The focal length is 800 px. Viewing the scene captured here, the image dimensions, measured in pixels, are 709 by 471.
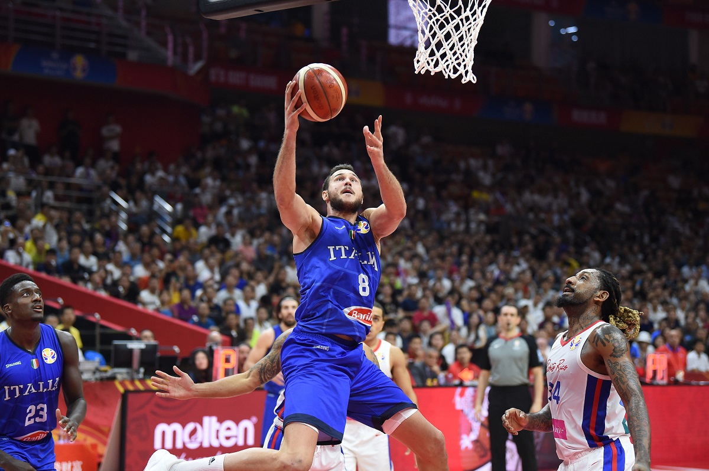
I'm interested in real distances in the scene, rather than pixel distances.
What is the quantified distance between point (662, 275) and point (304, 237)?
17.1 meters

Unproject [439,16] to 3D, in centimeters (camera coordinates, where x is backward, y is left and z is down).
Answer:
(-655, -70, -178)

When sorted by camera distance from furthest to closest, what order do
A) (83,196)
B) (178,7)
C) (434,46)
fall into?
(178,7)
(83,196)
(434,46)

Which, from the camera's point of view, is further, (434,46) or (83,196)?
(83,196)

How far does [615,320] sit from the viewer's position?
15.2 feet

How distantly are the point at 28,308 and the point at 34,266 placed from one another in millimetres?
8823

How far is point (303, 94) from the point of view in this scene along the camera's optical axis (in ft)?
15.6

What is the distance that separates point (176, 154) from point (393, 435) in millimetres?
16982

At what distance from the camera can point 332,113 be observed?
4934 millimetres

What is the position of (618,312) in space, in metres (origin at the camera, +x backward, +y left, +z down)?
(-4.68, -1.54, 0.45)

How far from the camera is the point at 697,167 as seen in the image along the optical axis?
2820cm

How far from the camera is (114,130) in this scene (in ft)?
61.8

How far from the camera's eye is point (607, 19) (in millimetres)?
23219

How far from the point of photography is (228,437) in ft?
28.0

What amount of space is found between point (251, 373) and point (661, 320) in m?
12.2

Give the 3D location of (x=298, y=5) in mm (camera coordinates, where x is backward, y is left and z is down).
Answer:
(-5695, 400, -1630)

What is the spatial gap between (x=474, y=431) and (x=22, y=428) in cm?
595

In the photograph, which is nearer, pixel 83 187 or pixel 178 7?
pixel 83 187

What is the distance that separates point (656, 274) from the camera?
2000 cm

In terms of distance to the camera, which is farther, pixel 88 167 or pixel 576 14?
pixel 576 14

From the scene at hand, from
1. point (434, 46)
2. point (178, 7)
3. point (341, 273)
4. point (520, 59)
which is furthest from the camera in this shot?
point (520, 59)

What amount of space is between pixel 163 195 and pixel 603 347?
14088 millimetres

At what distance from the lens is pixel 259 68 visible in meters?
20.7
